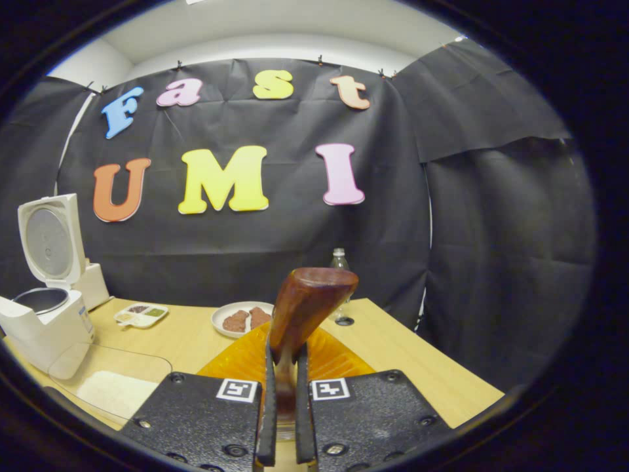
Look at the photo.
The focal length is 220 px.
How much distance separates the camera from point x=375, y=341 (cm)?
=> The camera is 41.9 cm from point x=375, y=341.
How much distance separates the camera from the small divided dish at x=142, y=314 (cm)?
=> The camera is 41.5 cm from the small divided dish at x=142, y=314.
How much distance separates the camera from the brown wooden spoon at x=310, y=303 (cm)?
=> The camera is 8.2 cm from the brown wooden spoon at x=310, y=303.
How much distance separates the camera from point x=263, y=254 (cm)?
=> The camera is 71.7 cm from point x=263, y=254.
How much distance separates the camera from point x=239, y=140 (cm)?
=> The camera is 73.5 cm from point x=239, y=140.
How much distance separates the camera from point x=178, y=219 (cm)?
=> The camera is 64.8 cm from point x=178, y=219.
